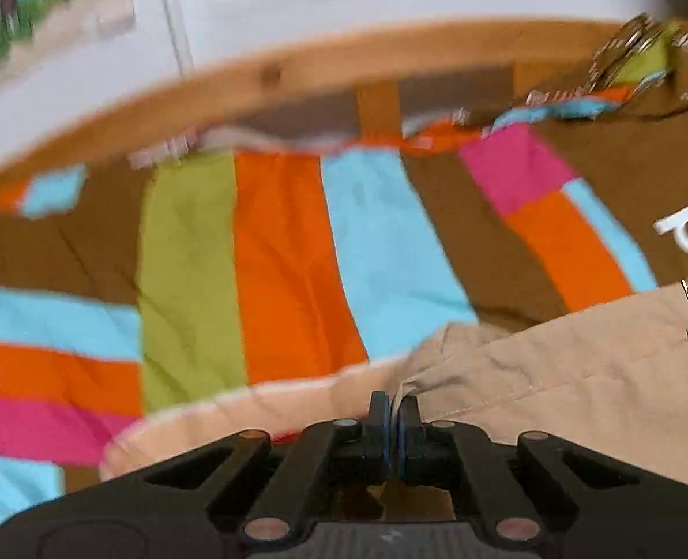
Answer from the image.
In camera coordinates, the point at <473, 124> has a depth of 45.1 cm.
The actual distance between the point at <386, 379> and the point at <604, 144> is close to 33.1 cm.
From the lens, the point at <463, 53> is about 42.0 cm away.
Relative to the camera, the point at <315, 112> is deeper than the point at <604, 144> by 7.2 cm.
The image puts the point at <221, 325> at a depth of 31.4 cm.
